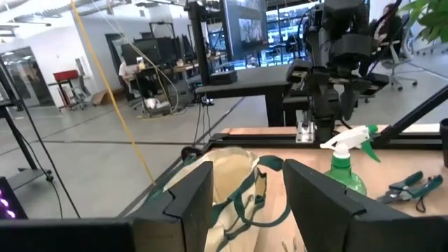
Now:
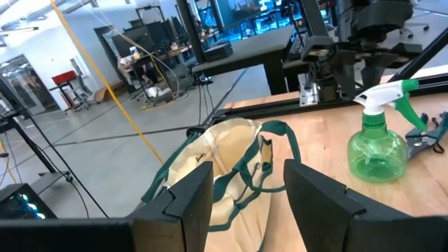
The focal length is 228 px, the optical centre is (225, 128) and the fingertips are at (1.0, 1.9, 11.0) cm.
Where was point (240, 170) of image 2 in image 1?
[234, 200]
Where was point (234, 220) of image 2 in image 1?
[223, 249]
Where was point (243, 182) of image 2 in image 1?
[236, 212]
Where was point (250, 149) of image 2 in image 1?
[246, 181]
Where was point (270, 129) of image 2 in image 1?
[267, 163]
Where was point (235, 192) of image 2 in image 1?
[226, 222]
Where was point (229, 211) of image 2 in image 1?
[219, 240]
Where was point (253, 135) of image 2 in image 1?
[249, 166]
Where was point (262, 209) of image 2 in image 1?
[249, 243]
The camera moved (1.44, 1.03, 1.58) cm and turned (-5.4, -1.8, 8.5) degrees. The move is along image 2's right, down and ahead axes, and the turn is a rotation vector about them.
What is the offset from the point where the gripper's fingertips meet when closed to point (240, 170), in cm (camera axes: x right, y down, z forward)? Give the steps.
Match in image 1: (234, 200)
Lens distortion: small
Without the rotation = (234, 200) rotated by (5.4, 1.8, -8.5) degrees = (250, 175)
Parallax in x = 250 - 240 = 10 px
Pixels from centre = 250 - 225 = 25 px
Depth = (focal length · move right - pixels from centre · move ahead) / parallax = (228 · 1.44 - 25 · 1.58) / 10 = (328.32 - 39.5) / 10 = 288.82 / 10 = 28.9 cm
Right of the camera = (x - centre x) · depth / focal length = (240 - 225) · 28.9 / 228 = 1.9 cm
Down from the camera = (y - centre y) · depth / focal length = (170 - 128) · 28.9 / 228 = 5.3 cm
Offset = (right, down, depth) - fingertips = (1.9, 5.3, 28.9) - (1.0, 1.9, 11.0) = (0.9, 3.4, 17.9) cm
Between the fingers? no
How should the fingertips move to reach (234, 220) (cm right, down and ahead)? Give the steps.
Match in image 1: (223, 249)
Lens distortion: small, but the point shifts too little to triangulate reliably
Depth by eye ≈ 27.1 cm
Right of the camera = (x - centre x) · depth / focal length = (234 - 225) · 27.1 / 228 = 1.1 cm
Down from the camera = (y - centre y) · depth / focal length = (220 - 128) · 27.1 / 228 = 10.9 cm
Offset = (right, down, depth) - fingertips = (1.1, 10.9, 27.1) - (1.0, 1.9, 11.0) = (0.1, 9.0, 16.1) cm
Between the fingers? no
